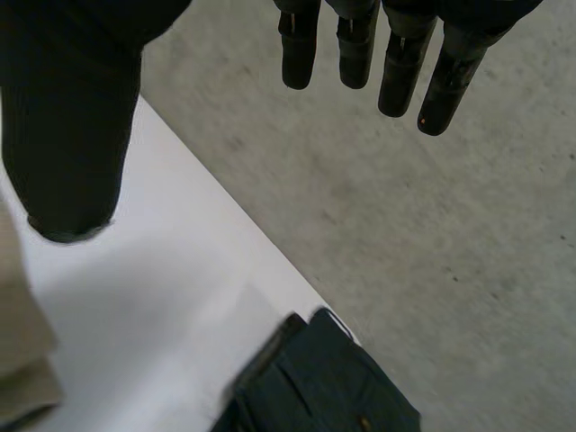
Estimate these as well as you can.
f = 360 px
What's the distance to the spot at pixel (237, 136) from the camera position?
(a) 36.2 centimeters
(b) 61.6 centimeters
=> (b) 61.6 centimeters
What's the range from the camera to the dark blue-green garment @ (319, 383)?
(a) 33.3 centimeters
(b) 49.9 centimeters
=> (a) 33.3 centimeters
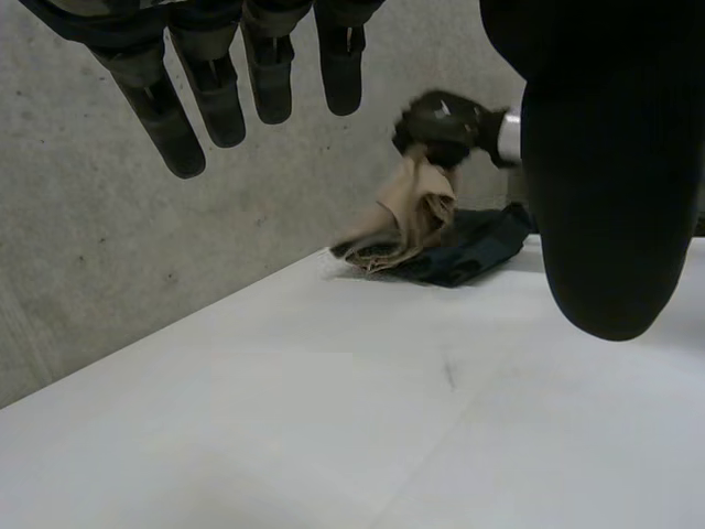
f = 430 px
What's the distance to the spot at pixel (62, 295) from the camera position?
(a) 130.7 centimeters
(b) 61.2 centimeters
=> (b) 61.2 centimeters
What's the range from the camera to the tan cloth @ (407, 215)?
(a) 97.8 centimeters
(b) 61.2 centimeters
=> (b) 61.2 centimeters
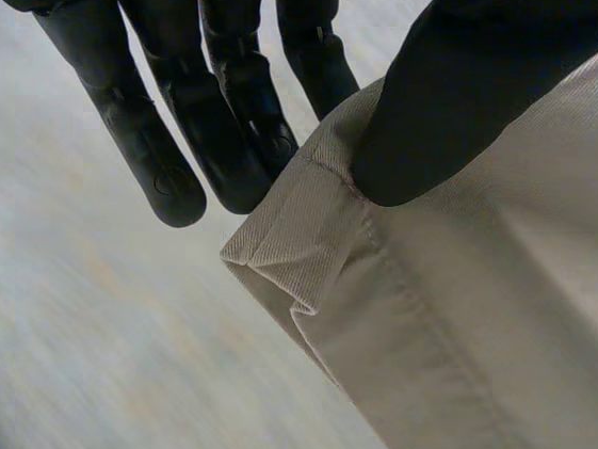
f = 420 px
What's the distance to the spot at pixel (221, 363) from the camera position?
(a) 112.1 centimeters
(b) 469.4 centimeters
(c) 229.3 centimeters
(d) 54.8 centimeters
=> (d) 54.8 centimeters
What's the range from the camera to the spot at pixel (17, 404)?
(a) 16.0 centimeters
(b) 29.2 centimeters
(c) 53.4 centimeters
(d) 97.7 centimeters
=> (c) 53.4 centimeters
